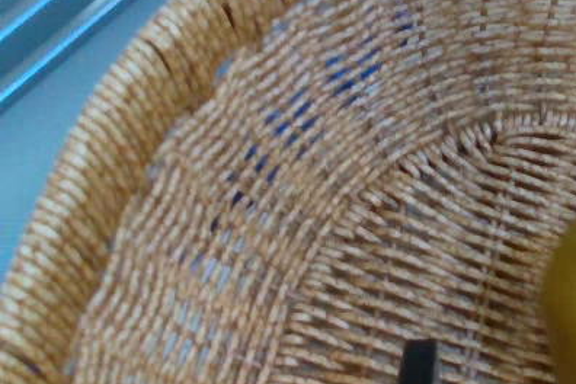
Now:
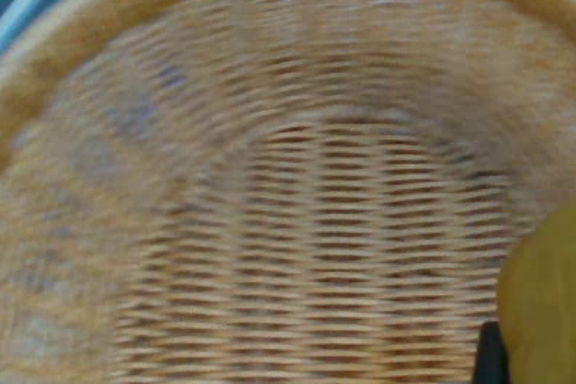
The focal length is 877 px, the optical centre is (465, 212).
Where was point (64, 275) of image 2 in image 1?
[236, 260]
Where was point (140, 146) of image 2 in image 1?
[359, 114]
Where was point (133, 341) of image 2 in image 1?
[296, 363]
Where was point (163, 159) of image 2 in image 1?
[381, 137]
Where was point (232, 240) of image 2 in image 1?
[442, 261]
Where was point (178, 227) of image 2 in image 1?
[381, 229]
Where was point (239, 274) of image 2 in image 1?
[443, 307]
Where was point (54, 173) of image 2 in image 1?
[256, 126]
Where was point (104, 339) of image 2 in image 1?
[261, 353]
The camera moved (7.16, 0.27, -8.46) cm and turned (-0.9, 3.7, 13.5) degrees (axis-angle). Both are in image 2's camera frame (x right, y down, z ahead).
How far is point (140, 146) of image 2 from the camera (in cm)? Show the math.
Same point in image 1: (359, 114)
Lens distortion: small
Corrected for the turn = (359, 114) rotated by (0.9, -3.7, -13.5) degrees = (279, 134)
Shift in x = 279 - 140 = 139 px
Pixels from centre = 279 - 465 = -186 px
Depth = (focal length * move right - pixels from centre * move ahead) / shift = (877 * 7.16 - (-186) * (-8.46)) / 139 = (6279.32 - 1573.56) / 139 = 4705.76 / 139 = 33.9 cm
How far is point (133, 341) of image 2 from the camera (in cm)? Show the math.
Same point in image 1: (296, 363)
Lens distortion: small
Corrected for the turn = (296, 363) rotated by (0.9, -3.7, -13.5) degrees = (277, 393)
Shift in x = 277 - 133 = 144 px
Pixels from centre = 277 - 465 = -188 px
Depth = (focal length * move right - pixels from centre * move ahead) / shift = (877 * 7.16 - (-188) * (-8.46)) / 144 = (6279.32 - 1590.48) / 144 = 4688.84 / 144 = 32.6 cm
